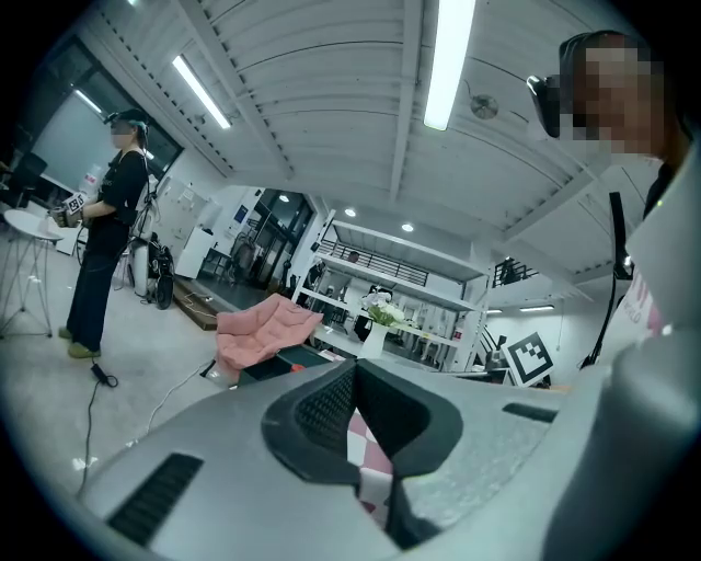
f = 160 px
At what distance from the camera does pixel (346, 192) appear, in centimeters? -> 262.3
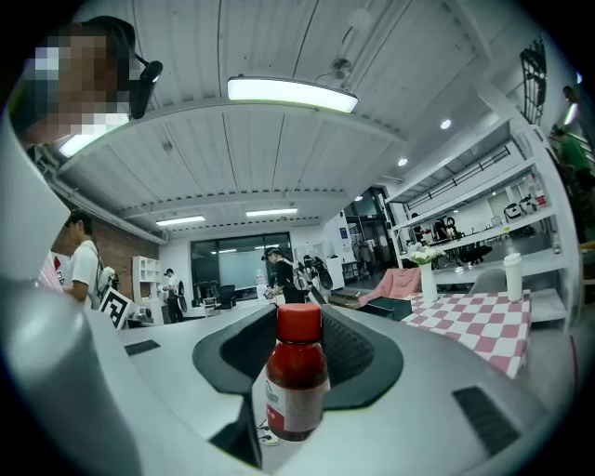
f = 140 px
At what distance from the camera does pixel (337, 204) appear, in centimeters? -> 417.8
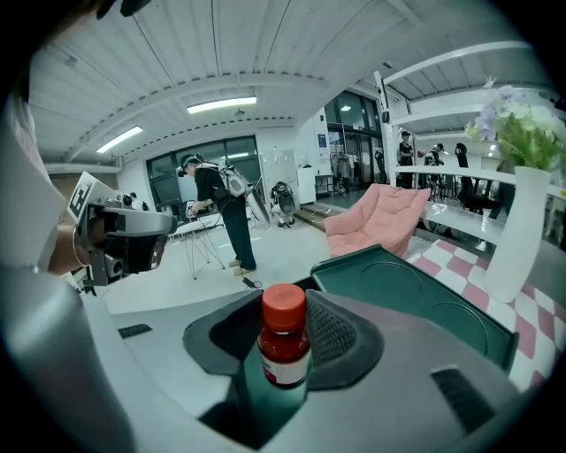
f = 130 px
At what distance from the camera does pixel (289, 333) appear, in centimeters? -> 8.7
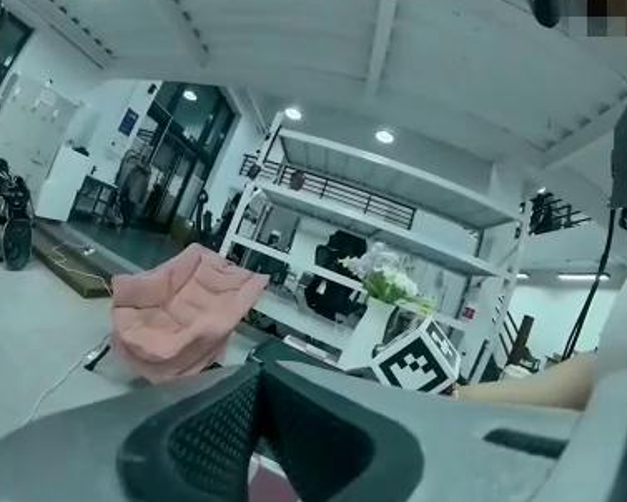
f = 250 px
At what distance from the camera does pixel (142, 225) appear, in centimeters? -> 500.6
